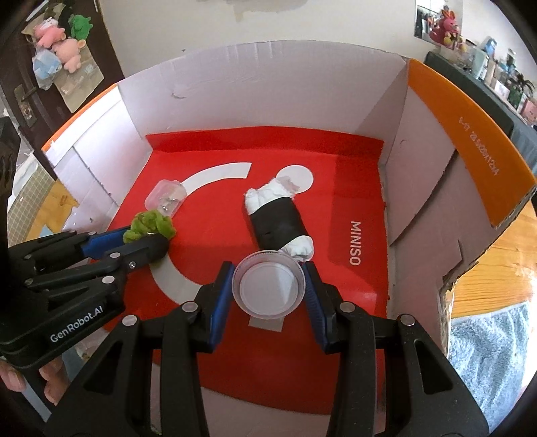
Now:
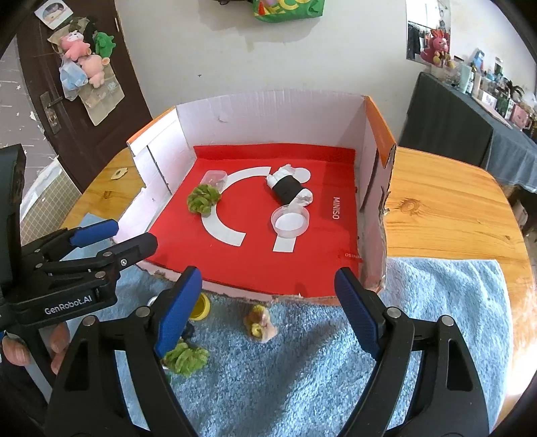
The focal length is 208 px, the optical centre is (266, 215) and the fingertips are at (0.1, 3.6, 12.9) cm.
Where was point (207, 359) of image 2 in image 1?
out of view
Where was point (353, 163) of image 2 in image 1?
[378, 159]
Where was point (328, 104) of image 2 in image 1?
[346, 67]
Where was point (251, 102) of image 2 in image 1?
[218, 63]
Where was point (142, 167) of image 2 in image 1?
[69, 179]
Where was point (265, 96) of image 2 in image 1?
[241, 53]
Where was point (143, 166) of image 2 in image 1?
[71, 176]
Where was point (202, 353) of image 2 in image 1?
out of view
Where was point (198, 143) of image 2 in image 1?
[151, 131]
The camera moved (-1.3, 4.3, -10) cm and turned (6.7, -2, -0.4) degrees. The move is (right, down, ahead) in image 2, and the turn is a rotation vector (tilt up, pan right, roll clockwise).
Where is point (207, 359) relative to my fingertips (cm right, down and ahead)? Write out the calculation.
Match in image 1: out of view, so can't triangulate
Depth ≈ 14.5 cm
Right of the camera ≈ -5.2 cm
Down from the camera ≈ 12.7 cm
Offset = (right, down, depth) − fingertips = (-5.2, 12.7, 14.5) − (0.1, 3.6, 12.9) = (-5.3, 9.1, 1.6) cm
Is that point where the fingertips would close? no
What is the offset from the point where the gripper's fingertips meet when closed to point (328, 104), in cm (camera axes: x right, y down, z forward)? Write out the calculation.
Match in image 1: (346, 67)
Lens distortion: too large to triangulate
Depth ≈ 22.3 cm
Right of the camera ≈ 7.7 cm
Down from the camera ≈ -13.6 cm
Offset = (right, down, depth) − fingertips = (7.7, -13.6, 22.3) − (0.1, 3.6, 12.9) = (7.6, -17.2, 9.4) cm
Is that point where the fingertips would close? no
